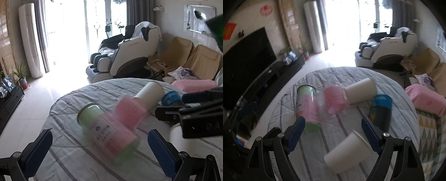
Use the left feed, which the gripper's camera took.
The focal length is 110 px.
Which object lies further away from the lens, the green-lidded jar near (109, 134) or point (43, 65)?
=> point (43, 65)
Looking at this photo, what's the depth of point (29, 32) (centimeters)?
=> 168.6 cm
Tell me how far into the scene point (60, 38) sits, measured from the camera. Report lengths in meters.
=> 2.562 m
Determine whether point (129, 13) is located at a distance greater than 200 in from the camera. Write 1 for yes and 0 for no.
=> 0
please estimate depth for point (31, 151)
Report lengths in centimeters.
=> 6.0 cm
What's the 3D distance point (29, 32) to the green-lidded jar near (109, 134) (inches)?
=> 101.6 in
